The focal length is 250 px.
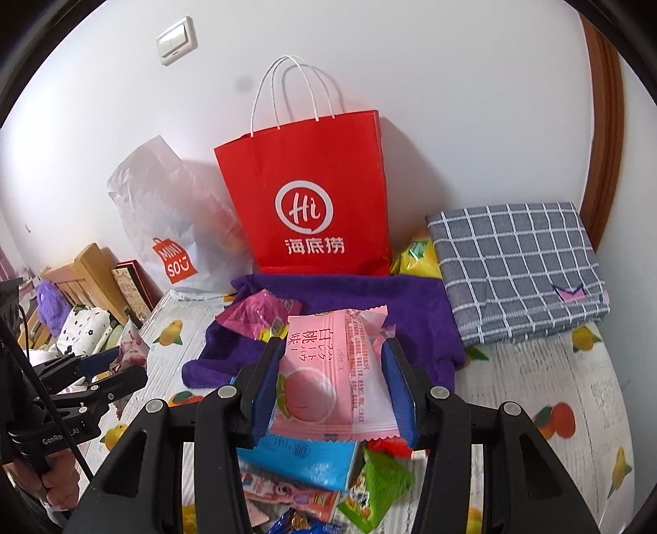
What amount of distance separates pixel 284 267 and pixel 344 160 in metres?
0.211

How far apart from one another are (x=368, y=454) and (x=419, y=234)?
368 mm

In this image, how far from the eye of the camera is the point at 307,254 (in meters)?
0.401

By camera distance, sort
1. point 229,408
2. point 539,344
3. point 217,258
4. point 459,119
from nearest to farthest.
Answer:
point 229,408
point 539,344
point 459,119
point 217,258

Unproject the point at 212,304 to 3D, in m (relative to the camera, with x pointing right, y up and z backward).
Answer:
(-0.241, -0.050, -0.460)

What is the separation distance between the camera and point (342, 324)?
0.113 meters

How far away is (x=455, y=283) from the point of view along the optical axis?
329mm

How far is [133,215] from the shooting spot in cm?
31.7

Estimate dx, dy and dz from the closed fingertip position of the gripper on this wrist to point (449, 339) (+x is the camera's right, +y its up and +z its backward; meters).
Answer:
(0.140, -0.037, -0.152)

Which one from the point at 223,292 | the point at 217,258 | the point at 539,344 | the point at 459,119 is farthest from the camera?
the point at 223,292

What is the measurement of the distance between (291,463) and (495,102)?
552 millimetres

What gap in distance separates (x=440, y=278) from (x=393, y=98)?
292mm

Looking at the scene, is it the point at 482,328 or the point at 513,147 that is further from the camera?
the point at 513,147

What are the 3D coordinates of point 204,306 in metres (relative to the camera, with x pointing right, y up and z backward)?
(-0.259, -0.054, -0.460)

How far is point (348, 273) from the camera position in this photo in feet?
1.336

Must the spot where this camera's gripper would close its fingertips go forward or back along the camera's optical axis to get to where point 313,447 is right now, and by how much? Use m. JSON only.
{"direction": "forward", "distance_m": 0.061}

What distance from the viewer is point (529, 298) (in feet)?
0.968

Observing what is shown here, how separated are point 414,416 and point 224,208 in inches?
18.06

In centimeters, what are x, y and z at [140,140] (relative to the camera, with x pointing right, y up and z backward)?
(-44.0, 31.7, -38.4)

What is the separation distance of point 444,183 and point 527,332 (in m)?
0.280

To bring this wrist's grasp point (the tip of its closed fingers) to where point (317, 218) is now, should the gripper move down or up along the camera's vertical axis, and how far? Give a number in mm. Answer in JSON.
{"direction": "up", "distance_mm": 122}

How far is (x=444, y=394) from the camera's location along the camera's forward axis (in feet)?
0.232

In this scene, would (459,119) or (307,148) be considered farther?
(459,119)

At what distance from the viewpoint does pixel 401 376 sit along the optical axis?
3.24 inches

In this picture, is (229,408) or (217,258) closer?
(229,408)

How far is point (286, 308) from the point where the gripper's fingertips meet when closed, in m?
0.255

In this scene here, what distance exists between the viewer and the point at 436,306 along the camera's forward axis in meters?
0.332
